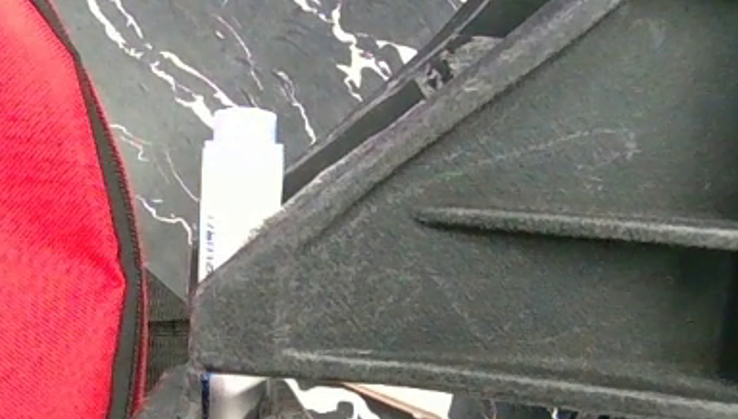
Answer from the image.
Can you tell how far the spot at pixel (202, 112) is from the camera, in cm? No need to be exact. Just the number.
38
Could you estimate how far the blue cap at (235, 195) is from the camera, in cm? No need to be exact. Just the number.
13
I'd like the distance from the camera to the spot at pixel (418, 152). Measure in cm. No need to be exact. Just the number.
11
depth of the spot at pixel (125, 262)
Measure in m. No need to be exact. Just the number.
0.23
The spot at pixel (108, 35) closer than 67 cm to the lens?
yes
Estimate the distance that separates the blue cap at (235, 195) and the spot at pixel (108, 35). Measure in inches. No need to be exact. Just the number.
10
